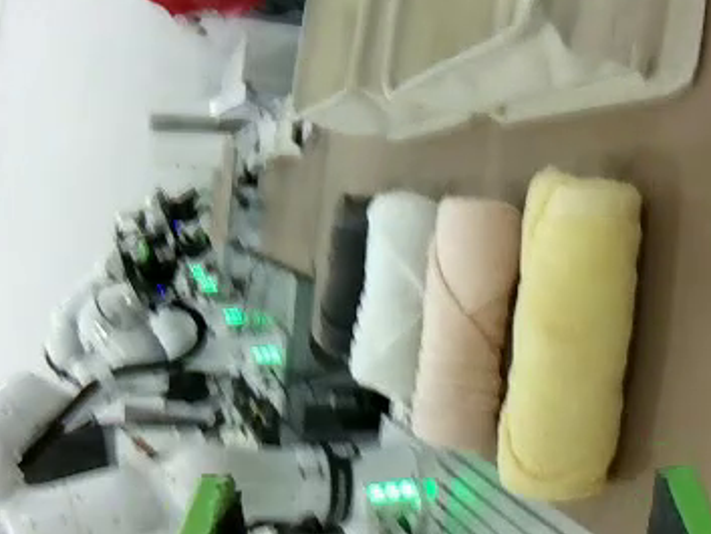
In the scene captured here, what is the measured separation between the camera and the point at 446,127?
0.804 meters

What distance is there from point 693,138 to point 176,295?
97.2cm

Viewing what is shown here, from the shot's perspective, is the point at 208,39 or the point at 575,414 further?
the point at 208,39

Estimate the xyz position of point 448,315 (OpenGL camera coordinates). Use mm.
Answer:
(76, -40, -597)

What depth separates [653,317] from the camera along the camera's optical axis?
0.446 m

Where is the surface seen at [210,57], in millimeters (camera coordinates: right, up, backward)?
(-1235, 1734, -5857)

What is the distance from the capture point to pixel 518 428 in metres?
0.456

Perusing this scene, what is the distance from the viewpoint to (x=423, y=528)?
1.076m

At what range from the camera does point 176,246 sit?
3.923 feet

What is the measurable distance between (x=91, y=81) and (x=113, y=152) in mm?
627

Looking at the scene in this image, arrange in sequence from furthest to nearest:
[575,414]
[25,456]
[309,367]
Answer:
[309,367], [25,456], [575,414]

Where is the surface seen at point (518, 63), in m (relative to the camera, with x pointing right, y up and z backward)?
(0.103, 0.133, -0.452)

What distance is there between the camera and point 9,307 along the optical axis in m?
5.431

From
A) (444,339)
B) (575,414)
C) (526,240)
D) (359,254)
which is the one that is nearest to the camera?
(575,414)

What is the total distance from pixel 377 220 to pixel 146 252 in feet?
1.753

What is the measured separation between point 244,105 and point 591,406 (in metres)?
1.928

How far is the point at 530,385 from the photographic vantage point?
1.477 feet

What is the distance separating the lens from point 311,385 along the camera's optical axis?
220.2cm

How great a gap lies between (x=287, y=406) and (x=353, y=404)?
0.205m

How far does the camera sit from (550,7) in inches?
14.96

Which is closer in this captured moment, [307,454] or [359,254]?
[359,254]

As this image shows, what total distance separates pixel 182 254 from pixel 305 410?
111.4 cm

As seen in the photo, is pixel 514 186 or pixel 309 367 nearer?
pixel 514 186
